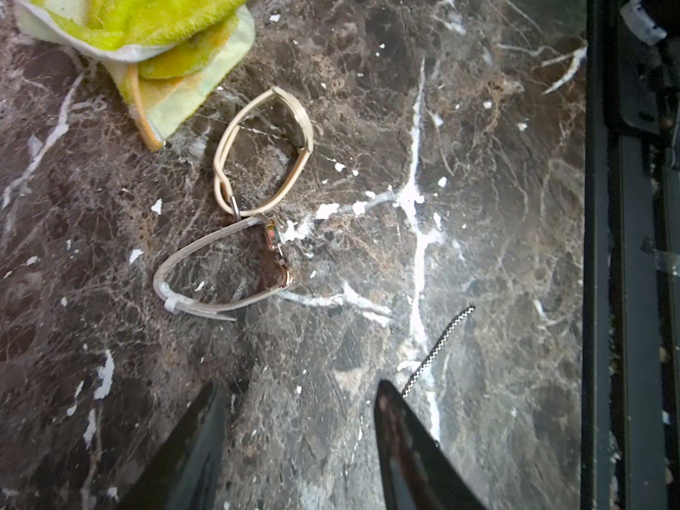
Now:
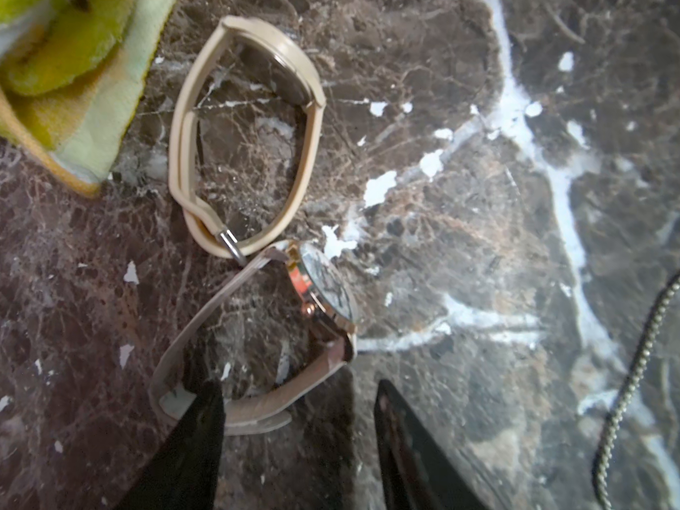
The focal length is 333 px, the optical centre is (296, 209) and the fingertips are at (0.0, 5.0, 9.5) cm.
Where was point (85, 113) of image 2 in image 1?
[162, 99]
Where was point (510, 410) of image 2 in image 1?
[362, 357]
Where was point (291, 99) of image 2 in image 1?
[292, 142]
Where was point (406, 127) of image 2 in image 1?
[351, 183]
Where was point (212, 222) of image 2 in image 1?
[229, 190]
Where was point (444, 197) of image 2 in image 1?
[360, 228]
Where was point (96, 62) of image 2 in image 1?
[186, 74]
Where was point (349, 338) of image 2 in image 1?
[283, 289]
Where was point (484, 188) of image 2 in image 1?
[383, 231]
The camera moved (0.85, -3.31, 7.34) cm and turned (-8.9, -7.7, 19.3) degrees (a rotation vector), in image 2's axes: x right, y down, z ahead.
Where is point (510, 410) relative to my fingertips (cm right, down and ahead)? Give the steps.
In image 1: (362, 357)
Lens distortion: small
Without the rotation = (362, 357) rotated by (8.9, 7.7, -19.3) degrees = (442, 268)
Shift in y = 268 - 410 = -142 px
Pixels from centre = 268 - 209 = 59 px
Depth = (focal length * move down - pixels from centre * move ahead) / shift = (333 * (-3.31) - 59 * 7.34) / (-142) = (-1102.23 - 433.06) / (-142) = -1535.29 / (-142) = 10.8 cm
Right of the camera ≈ 7.0 cm
Down from the camera ≈ 6.1 cm
From the fingertips = (right, down, depth) - fingertips = (7.0, 6.1, 10.8) - (0.0, 5.0, 9.5) = (7.0, 1.1, 1.3) cm
Between the fingers? no
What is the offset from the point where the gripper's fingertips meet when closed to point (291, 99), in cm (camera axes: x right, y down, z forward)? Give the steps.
In image 1: (292, 142)
Lens distortion: small, but non-square pixels can throw off triangulation
Depth by eye ≈ 12.3 cm
Right of the camera ≈ -0.2 cm
Down from the camera ≈ -3.8 cm
From the fingertips = (right, down, depth) - fingertips = (-0.2, -3.8, 12.3) - (0.0, 5.0, 9.5) = (-0.2, -8.8, 2.8) cm
Between the fingers? no
